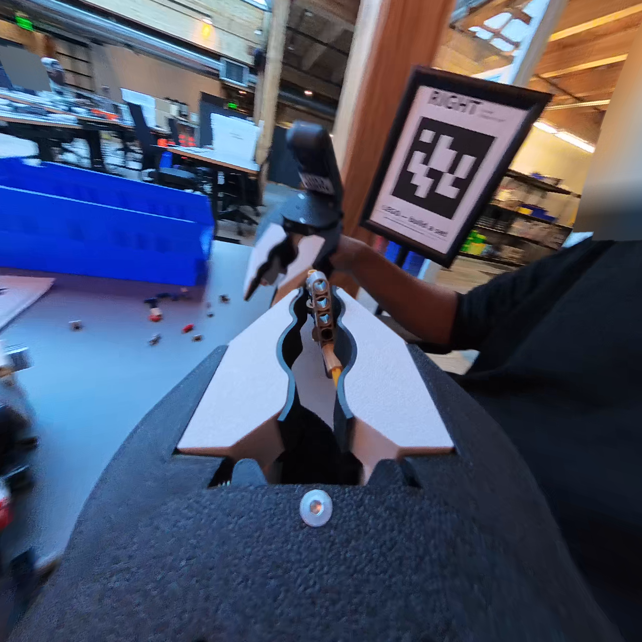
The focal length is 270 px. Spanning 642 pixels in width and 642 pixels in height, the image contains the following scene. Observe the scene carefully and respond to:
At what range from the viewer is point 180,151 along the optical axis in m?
2.321

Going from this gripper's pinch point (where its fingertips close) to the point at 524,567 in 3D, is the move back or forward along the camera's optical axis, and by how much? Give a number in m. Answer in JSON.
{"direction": "back", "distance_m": 0.110}

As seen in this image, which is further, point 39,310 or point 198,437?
point 39,310

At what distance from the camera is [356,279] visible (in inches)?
17.45

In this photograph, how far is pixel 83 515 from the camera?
55mm

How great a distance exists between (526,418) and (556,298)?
0.150m

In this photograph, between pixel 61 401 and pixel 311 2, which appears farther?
pixel 311 2

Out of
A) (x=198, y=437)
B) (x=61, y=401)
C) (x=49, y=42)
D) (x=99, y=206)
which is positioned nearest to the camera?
(x=198, y=437)

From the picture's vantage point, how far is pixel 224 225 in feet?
10.988

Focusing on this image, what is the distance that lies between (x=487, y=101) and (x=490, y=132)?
1.93 inches

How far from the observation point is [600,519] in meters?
0.196

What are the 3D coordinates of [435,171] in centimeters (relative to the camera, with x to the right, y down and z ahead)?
(23.5, -30.8, 55.3)

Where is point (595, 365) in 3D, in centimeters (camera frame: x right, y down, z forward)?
(24.2, 3.9, 23.8)

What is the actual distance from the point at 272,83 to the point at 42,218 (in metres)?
5.244

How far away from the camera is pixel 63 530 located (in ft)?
0.497

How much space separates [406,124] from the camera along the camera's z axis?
21.71 inches

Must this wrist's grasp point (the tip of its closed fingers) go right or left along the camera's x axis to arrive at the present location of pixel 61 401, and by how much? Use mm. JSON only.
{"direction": "left", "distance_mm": 206}

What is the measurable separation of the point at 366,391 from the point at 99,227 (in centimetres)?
41.4

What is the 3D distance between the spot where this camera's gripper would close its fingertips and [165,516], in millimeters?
119

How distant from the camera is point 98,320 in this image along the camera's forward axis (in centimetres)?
30.3

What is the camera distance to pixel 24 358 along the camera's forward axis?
18.4 cm

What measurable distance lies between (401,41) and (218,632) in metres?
0.923

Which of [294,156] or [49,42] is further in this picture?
[49,42]

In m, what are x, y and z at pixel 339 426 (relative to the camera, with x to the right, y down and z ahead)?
(0.005, 0.030, 0.078)

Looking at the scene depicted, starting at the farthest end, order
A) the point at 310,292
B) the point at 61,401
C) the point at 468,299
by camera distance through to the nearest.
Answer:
the point at 468,299
the point at 61,401
the point at 310,292

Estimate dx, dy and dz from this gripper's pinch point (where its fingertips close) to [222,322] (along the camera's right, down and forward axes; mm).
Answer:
(-131, 16, 206)

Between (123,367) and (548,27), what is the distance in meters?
2.739
